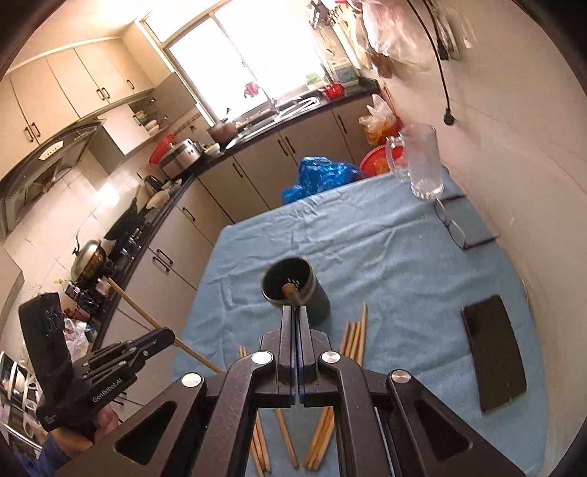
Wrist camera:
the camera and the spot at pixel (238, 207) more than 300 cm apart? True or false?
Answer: false
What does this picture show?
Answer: A gripper reaches over a kitchen table covered with a blue cloth, holding chopsticks, a dark cup, a glass mug and other items, with cabinets and a sink behind it.
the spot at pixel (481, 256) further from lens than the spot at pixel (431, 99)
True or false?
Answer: false
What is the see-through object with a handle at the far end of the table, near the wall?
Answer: It is a clear glass mug or pitcher.
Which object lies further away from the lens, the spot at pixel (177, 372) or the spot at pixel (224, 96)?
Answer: spot at pixel (224, 96)
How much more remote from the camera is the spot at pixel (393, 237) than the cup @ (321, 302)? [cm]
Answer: 6.0
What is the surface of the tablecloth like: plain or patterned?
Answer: Plain, with creases
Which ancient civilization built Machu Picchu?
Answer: The Inca civilization built Machu Picchu.
